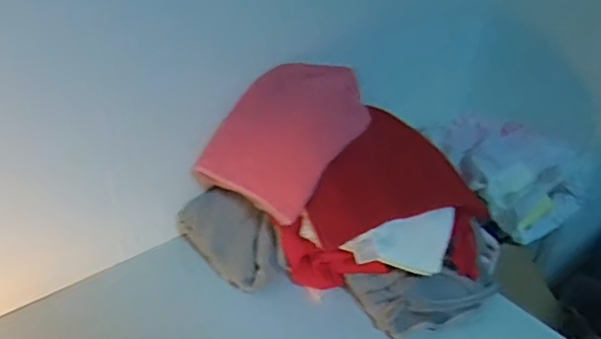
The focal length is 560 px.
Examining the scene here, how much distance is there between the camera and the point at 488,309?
730 millimetres

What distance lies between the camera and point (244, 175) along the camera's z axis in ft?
2.384

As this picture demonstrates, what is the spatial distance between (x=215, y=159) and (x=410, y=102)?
47.9cm

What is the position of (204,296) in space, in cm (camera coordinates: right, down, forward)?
(-12.7, 16.7, 73.9)

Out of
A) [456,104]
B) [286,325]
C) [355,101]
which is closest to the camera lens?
[286,325]

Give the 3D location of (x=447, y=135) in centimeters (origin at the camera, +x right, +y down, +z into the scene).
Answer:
(27.5, -6.4, 104.2)

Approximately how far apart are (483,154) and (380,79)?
0.255 m

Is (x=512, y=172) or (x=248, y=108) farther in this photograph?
(x=512, y=172)

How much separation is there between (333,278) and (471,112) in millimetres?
429

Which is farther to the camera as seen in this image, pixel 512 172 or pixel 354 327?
pixel 512 172

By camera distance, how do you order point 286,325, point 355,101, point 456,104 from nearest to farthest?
point 286,325 < point 355,101 < point 456,104

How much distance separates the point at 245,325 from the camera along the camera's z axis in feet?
2.327

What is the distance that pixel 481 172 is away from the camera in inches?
37.79

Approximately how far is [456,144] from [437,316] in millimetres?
416

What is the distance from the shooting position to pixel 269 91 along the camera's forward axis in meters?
0.754

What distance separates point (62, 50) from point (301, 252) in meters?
0.517

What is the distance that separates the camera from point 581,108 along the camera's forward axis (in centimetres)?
91.9

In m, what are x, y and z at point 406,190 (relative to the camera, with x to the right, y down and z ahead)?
(0.139, 0.028, 0.732)

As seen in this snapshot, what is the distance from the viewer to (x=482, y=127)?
100.7 centimetres

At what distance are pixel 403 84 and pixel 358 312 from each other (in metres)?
0.519

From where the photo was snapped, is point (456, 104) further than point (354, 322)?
Yes

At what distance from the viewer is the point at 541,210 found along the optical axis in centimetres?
101.5

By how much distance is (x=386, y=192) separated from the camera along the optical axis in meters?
0.727
